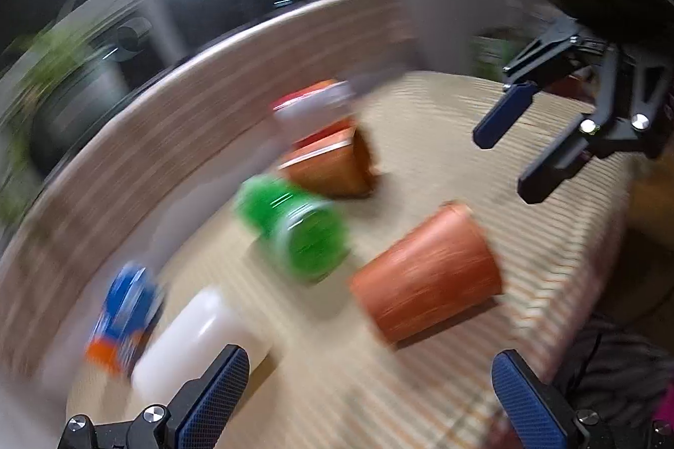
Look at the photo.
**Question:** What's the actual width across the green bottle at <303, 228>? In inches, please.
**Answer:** 2.2 inches

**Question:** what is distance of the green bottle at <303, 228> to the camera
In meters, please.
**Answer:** 0.229 meters

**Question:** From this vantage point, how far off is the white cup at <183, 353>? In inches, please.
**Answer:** 6.8 inches

